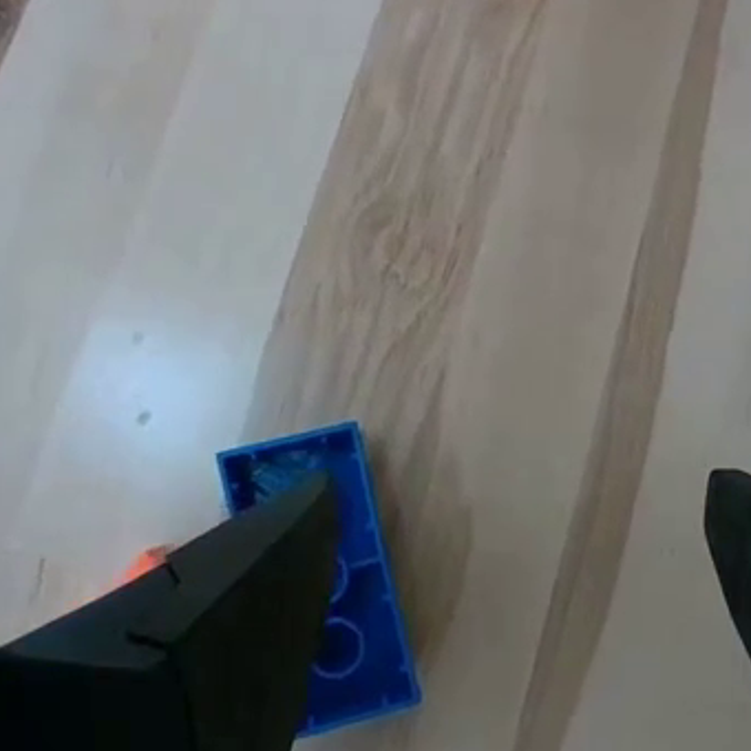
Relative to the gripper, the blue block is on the left.
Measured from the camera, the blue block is 16.0 centimetres away.
